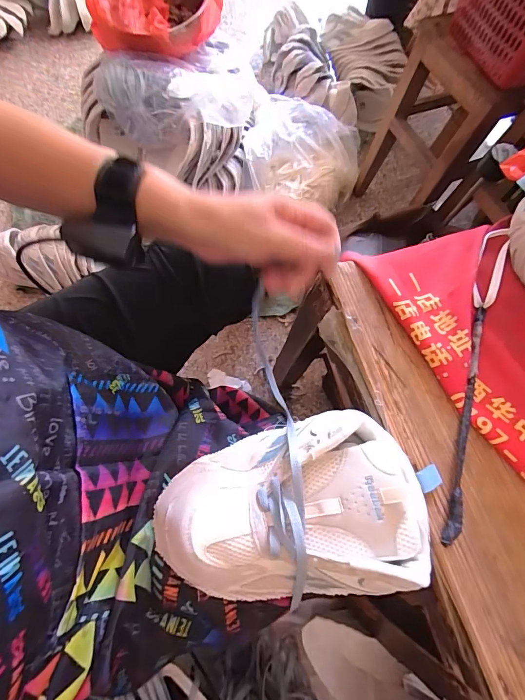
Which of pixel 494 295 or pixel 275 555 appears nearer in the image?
pixel 275 555

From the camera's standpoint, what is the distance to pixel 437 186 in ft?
2.573

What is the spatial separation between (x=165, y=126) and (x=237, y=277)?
0.436m

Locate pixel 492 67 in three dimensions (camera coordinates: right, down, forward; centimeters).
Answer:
(37.0, -46.4, 58.7)

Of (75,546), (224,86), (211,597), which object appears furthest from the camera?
(224,86)

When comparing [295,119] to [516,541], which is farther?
[295,119]

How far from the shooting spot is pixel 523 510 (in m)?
0.335

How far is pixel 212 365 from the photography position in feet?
2.701

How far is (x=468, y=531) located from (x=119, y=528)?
0.974 feet

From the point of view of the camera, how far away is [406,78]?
30.99 inches

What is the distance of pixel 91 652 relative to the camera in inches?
11.11

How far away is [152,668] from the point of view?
0.341 meters

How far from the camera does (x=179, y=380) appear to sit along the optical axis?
1.566ft

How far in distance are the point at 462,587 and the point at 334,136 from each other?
3.223 feet

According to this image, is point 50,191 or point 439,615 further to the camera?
point 439,615

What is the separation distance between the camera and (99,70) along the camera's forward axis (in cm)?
63.4

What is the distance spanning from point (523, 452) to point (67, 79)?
4.788 feet

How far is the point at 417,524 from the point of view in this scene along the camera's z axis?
0.289m

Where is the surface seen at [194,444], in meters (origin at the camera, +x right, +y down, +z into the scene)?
(-0.075, 0.098, 0.382)

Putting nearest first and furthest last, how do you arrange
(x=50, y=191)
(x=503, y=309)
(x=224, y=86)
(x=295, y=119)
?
(x=50, y=191)
(x=503, y=309)
(x=224, y=86)
(x=295, y=119)

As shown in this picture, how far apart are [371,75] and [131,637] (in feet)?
4.441

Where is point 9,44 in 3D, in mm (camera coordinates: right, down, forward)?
(-805, -971, 1013)

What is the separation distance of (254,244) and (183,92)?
1.842 feet
